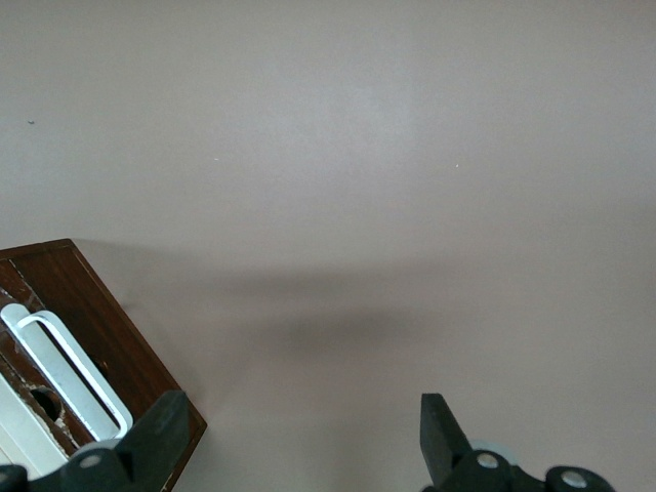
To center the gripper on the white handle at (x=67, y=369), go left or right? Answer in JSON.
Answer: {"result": "left"}
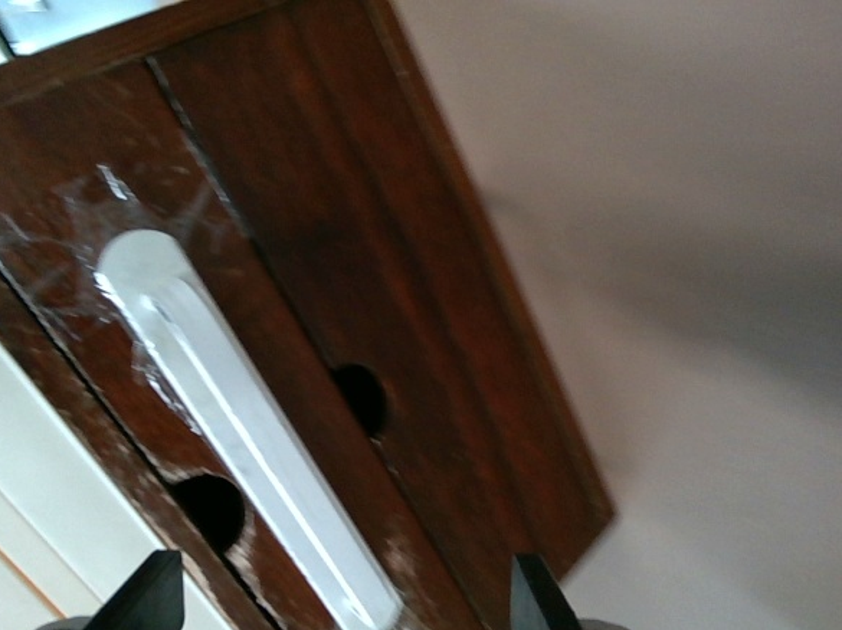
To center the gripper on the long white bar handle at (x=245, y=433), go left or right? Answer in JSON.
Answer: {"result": "left"}
